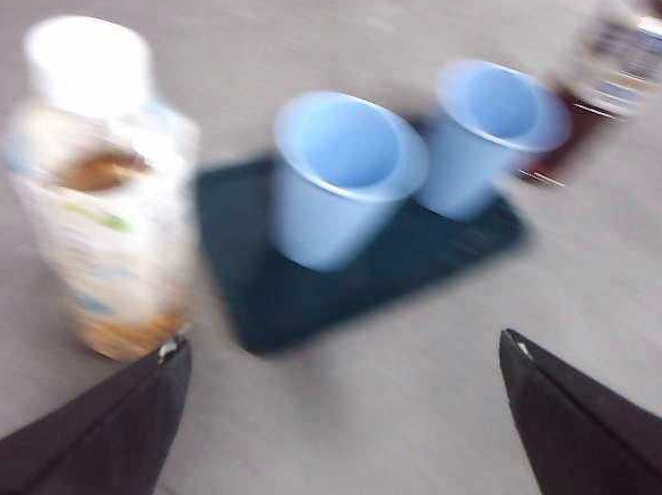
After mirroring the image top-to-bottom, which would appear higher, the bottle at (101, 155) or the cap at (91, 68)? the bottle
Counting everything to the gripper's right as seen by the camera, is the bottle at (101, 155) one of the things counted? no
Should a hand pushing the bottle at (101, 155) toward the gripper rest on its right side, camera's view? no
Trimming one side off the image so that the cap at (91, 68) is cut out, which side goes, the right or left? left
